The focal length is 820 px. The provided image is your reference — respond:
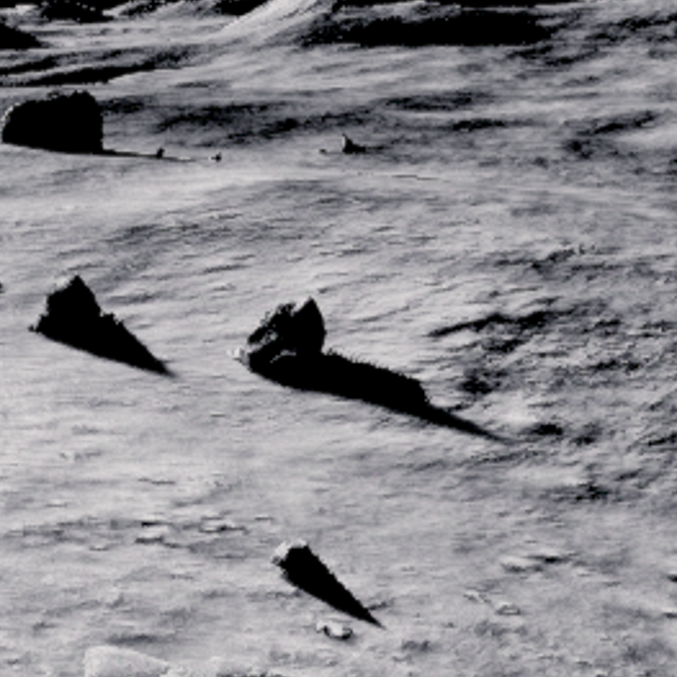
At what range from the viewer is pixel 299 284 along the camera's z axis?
36.8m

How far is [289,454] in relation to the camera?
767 inches

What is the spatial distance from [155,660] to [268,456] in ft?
30.2

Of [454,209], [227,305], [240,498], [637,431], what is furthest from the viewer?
[454,209]

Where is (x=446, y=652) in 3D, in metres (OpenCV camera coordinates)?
(1.40, 4.44, 12.40)

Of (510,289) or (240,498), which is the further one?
(510,289)

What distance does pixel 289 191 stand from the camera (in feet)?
194

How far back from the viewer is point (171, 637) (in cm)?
1099

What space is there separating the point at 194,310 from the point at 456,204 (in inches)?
1102

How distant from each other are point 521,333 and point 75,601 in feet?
75.3

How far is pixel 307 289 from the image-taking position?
1420 inches

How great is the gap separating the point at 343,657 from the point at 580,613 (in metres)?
4.70

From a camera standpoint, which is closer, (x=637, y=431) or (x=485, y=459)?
(x=485, y=459)

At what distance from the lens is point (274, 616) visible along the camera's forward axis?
12261 millimetres

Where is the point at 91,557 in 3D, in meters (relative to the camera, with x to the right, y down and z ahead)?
(-3.99, 3.54, 12.83)

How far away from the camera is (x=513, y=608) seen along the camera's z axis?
14.2 m

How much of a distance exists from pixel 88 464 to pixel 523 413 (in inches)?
503

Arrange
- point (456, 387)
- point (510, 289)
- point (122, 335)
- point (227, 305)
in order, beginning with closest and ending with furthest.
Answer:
point (456, 387) < point (122, 335) < point (227, 305) < point (510, 289)

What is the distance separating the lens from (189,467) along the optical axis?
58.5 ft

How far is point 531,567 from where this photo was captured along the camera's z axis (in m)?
15.9

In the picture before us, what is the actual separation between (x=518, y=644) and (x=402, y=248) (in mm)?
31340

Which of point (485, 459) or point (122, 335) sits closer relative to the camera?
point (485, 459)

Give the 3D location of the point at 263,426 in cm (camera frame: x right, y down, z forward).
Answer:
(-203, 225, 2135)
